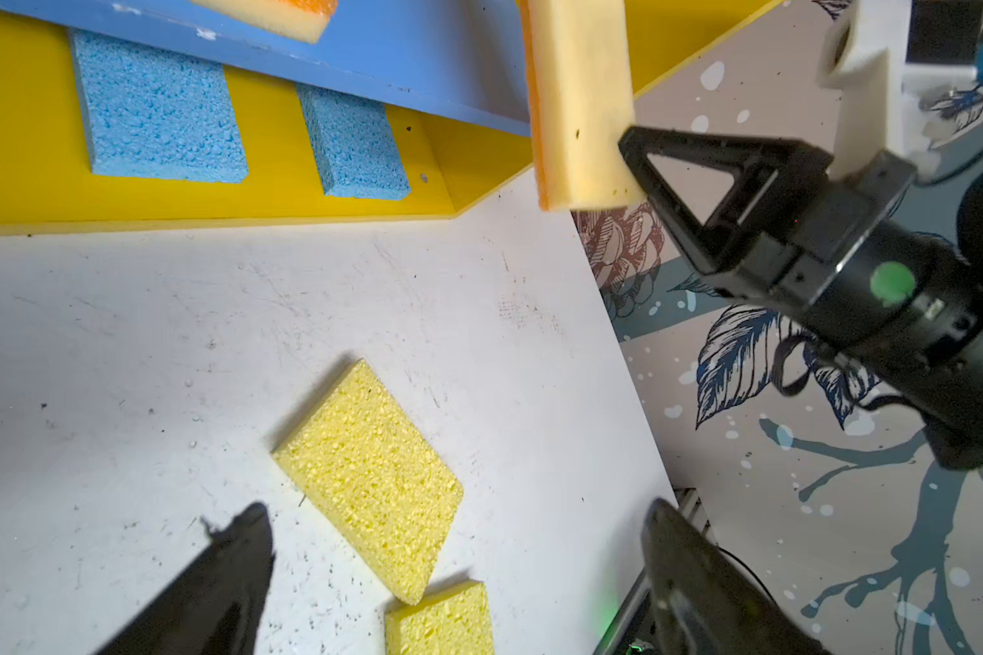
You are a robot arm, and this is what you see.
Input: To move the light blue sponge located at 155,100 to the centre of the picture, should it be slid right or left?
Output: right
Input: Which direction, left or right, in the camera's frame, would you tell someone to slide the light blue sponge located at 155,100 so it sits level with the gripper side to side?
Output: right
